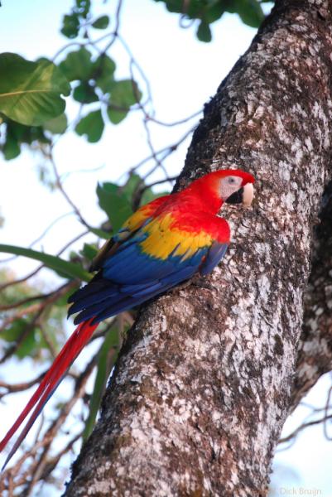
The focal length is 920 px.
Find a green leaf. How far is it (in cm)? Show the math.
Position in the image: (101, 377)
Endpoints: (85, 439), (114, 326)
Span in the image = √((114 − 85)² + (439 − 326)²) = 117 px
Real span ≈ 23.0 cm
Depth = focal length × real span / span in the image = 920 × 23.0 / 117 = 180.9 cm
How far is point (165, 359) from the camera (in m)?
1.216
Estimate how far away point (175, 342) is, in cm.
124.4
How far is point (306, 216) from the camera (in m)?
1.505
